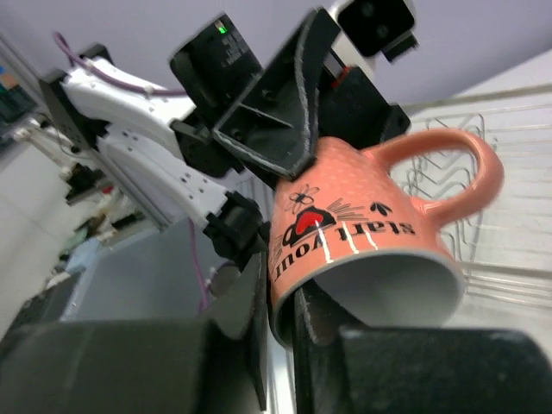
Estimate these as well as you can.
1. The surface at <285, 159> — depth? Report lengths in centimeters. Round it. Say it as you would aloud.
Fifteen centimetres
2. Now determine: the surface at <341, 205> or the surface at <312, 146>, which is farther from the camera?
The surface at <312, 146>
3. In terms of distance from the camera, does the surface at <30, 280> exceed the surface at <421, 15>? Yes or no?
Yes
4. What's the distance between the surface at <30, 280> and the surface at <312, 146>? Report lengths in centimeters. Round it. Say it as you would aloud.
Three hundred four centimetres
5. Give the range difference of the surface at <74, 183> relative to the surface at <212, 72>. Report lengths in centimeters. Round it. Say it as you would aloud.
One hundred seventeen centimetres
